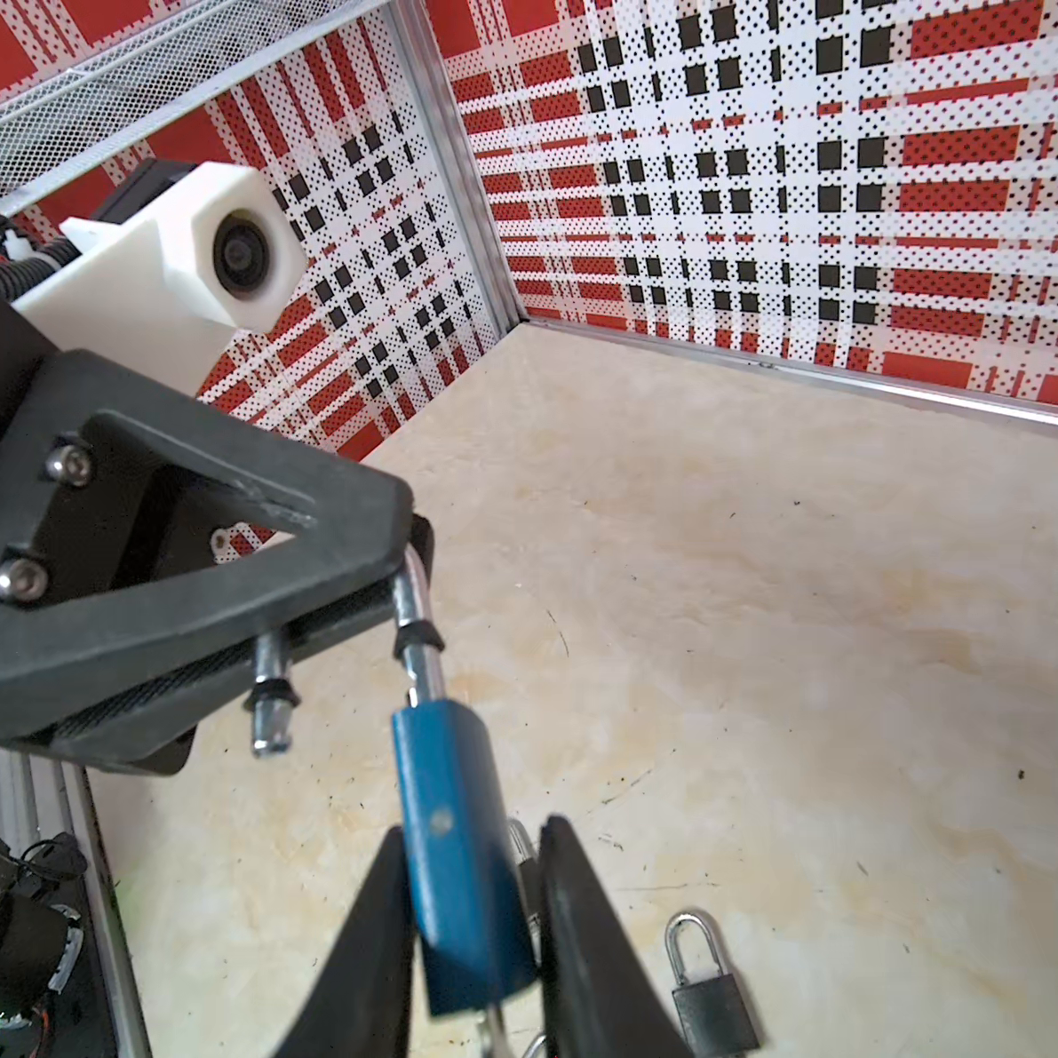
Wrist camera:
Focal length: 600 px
direction to move the blue padlock at (441, 775) to reach the free leg at (273, 703), left or right: left
The silver shackle at (425, 678) reaches the blue padlock at (441, 775) after moving, by the camera's directions, 0.3 cm right, 1.0 cm down and 0.8 cm back.
